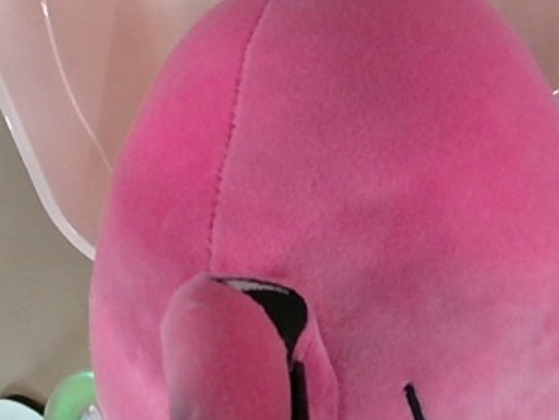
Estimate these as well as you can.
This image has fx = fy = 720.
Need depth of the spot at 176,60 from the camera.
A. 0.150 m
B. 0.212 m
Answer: B. 0.212 m
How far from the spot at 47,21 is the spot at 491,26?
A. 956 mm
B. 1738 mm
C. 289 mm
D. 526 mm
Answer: C. 289 mm
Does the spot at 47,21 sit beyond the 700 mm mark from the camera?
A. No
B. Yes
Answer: A. No
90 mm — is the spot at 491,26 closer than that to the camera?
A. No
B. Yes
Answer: A. No
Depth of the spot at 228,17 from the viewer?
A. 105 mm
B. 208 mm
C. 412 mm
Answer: B. 208 mm
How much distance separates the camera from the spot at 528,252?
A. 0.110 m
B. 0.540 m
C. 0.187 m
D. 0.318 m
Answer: C. 0.187 m
